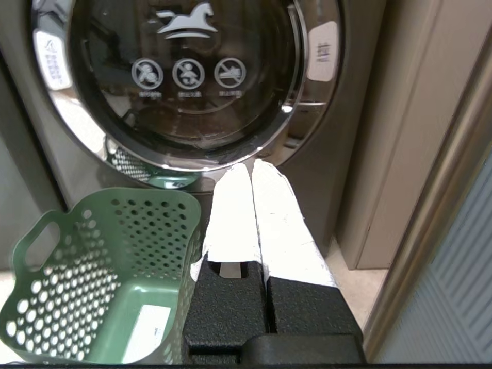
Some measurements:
Imagine a barrier running down the left edge of the frame. Which would be nearer to it sideways, the white label at (323,35) or the paper label at (50,54)?
=> the paper label
From the middle of the image, which direction, right or left, should a sideways sweep go so that it reaches the border having never met the white label at (323,35)?
=> left
If the laundry basket at (94,307) were pushed directly toward the centre of the photo, which way would it move in the image, right or left?
=> right
